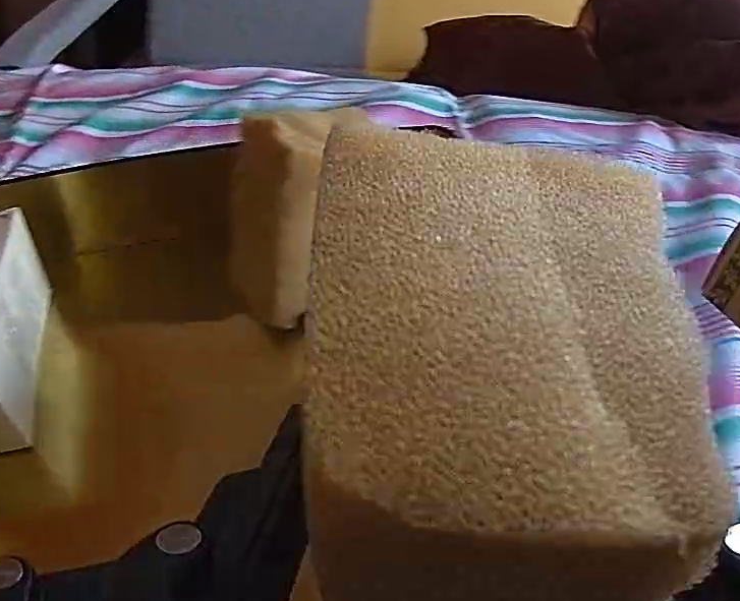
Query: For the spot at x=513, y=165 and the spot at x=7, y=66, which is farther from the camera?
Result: the spot at x=7, y=66
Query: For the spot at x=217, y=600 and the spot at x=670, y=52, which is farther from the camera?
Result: the spot at x=670, y=52
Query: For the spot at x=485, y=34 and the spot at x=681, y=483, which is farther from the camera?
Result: the spot at x=485, y=34
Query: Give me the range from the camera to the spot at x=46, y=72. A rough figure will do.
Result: 472 mm
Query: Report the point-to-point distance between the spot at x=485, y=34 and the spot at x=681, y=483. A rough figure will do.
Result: 638 mm
